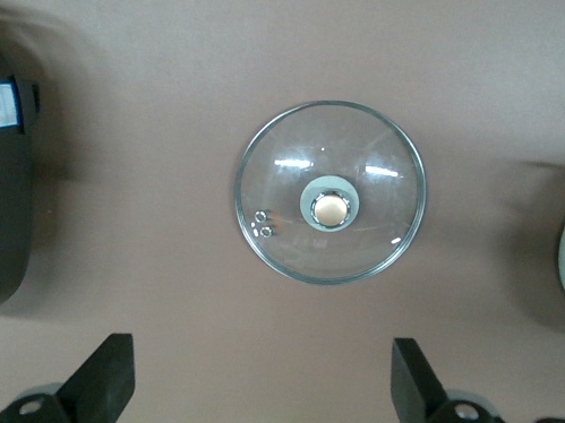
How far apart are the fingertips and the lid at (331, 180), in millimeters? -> 373
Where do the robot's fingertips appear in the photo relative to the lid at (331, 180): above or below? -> below
